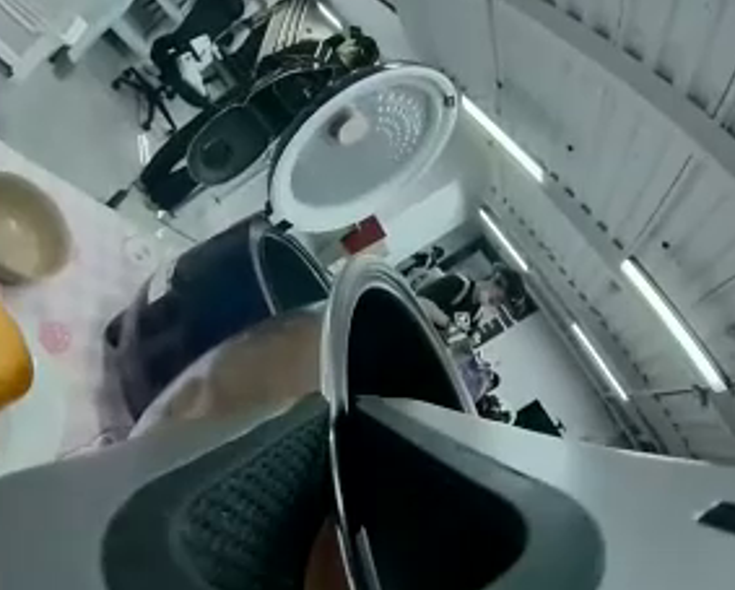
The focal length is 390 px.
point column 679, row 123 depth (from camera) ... 1.713 m
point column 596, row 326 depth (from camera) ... 4.680 m
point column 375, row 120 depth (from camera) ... 0.421 m
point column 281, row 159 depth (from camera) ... 0.371 m
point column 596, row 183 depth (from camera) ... 3.241 m
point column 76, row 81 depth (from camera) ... 1.707 m
